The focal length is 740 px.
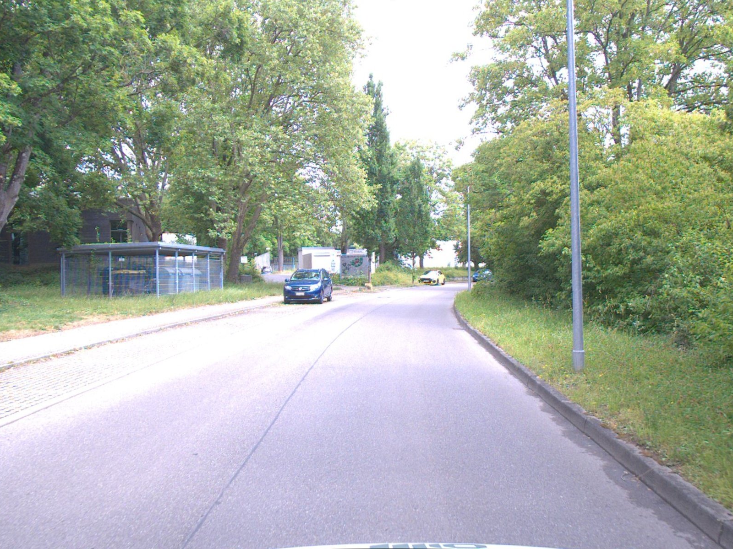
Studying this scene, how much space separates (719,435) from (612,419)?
152 cm

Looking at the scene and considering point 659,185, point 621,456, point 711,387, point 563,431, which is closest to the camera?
point 621,456

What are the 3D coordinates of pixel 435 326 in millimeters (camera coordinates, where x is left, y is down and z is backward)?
(-1999, 1428, -21297)

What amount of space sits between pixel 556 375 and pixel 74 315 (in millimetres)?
15912

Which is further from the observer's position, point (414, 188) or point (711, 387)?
point (414, 188)

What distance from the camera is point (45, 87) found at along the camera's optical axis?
1873 centimetres

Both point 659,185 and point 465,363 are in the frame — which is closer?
point 465,363

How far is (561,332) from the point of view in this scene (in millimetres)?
14631

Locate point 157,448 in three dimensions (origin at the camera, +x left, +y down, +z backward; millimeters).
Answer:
(1853, 1468, -6631)

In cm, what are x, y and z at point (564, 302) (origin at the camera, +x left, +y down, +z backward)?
(-562, 77, -2084)

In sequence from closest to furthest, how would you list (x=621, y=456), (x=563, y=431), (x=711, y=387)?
1. (x=621, y=456)
2. (x=563, y=431)
3. (x=711, y=387)

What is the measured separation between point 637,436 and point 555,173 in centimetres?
1464

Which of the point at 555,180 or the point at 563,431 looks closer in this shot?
the point at 563,431

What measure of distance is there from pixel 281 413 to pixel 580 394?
3337mm

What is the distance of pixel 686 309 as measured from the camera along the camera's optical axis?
13537mm

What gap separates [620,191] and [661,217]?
1.16 meters

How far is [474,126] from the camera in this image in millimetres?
30781

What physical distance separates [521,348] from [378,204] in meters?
38.7

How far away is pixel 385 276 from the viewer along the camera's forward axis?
227 feet

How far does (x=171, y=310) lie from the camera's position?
87.1 feet

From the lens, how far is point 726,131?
1045cm

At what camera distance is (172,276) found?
33793 mm

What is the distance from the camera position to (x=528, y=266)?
30528mm
